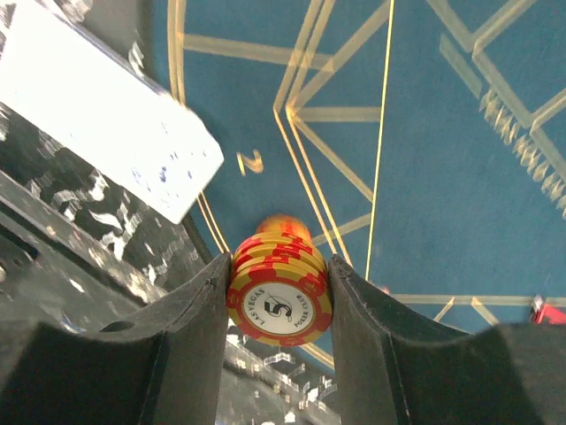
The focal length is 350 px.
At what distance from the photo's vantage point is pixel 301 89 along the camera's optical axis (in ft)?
0.709

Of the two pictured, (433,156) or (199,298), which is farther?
(433,156)

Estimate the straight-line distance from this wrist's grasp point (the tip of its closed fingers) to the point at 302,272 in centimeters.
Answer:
2.7

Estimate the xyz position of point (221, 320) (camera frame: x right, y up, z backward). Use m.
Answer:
(-0.022, -0.036, -0.120)

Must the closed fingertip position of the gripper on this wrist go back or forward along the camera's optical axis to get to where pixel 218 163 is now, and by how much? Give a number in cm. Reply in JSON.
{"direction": "forward", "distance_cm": 6.8}

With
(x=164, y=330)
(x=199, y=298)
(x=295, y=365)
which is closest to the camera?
(x=164, y=330)

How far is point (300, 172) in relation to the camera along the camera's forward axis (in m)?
0.239

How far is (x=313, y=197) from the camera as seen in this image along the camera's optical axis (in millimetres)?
246

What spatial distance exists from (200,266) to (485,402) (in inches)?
10.21

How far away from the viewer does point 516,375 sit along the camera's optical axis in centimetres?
3.5

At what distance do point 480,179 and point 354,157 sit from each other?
0.087 meters

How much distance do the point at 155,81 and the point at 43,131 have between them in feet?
0.313

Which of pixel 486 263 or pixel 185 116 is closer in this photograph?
pixel 185 116

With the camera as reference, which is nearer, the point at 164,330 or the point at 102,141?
the point at 164,330

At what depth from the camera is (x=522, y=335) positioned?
0.110ft

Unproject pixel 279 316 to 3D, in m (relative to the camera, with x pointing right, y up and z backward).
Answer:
(-0.002, -0.038, -0.131)

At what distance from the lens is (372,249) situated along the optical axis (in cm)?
26.0

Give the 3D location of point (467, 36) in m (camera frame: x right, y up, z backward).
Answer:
(0.106, 0.103, -0.198)

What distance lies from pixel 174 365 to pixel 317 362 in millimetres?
270

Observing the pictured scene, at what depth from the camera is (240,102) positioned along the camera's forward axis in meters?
0.221

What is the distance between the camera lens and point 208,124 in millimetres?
229

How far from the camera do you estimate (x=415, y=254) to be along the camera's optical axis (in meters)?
0.259

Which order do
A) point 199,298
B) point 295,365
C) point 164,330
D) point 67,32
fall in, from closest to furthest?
point 164,330 → point 199,298 → point 67,32 → point 295,365

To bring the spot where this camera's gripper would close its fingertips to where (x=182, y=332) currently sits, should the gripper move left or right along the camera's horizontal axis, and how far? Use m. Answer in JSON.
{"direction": "left", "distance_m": 0.020}

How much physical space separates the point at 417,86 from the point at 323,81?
5.8cm

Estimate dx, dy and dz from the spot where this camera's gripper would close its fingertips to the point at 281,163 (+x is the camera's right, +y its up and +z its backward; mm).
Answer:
(0, 56, -88)

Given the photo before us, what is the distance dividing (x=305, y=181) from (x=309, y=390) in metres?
0.214
